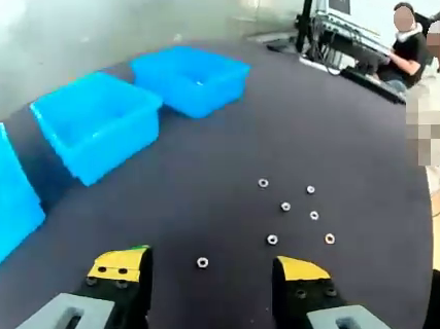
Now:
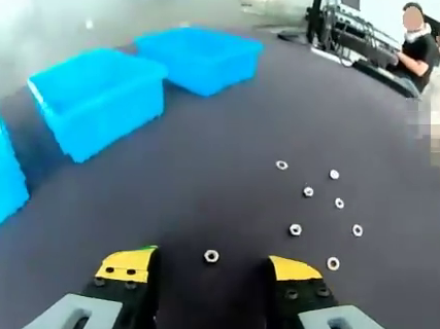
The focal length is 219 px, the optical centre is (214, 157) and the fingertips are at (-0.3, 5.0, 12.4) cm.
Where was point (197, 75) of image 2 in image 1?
[190, 98]
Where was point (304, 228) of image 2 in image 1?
[280, 238]
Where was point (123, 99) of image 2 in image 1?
[122, 129]
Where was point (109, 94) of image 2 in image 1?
[109, 125]
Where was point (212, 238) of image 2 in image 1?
[202, 248]
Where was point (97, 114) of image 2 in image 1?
[100, 145]
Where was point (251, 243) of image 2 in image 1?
[235, 251]
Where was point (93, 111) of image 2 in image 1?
[96, 143]
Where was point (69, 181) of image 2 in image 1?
[81, 204]
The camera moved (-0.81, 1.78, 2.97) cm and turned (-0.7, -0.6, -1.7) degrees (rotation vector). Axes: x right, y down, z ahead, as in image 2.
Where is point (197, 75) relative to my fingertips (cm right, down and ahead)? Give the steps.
Match in image 1: (190, 98)
Lens distortion: too large to triangulate
Depth ≈ 24.5 cm
Right of the camera ≈ -2.0 cm
Down from the camera ≈ -9.7 cm
From the fingertips = (right, down, depth) - fingertips = (-2.0, -9.7, 24.5) - (-0.3, 5.0, 12.4) = (-1.7, -14.7, 12.1) cm
Between the fingers? no
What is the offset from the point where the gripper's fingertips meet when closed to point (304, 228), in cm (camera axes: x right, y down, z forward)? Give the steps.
Match in image 1: (280, 238)
Lens distortion: too large to triangulate
Depth ≈ 14.2 cm
Right of the camera ≈ 6.5 cm
Down from the camera ≈ 5.1 cm
From the fingertips = (right, down, depth) - fingertips = (6.5, 5.1, 14.2) - (-0.3, 5.0, 12.4) = (6.8, 0.1, 1.8) cm
Between the fingers? no
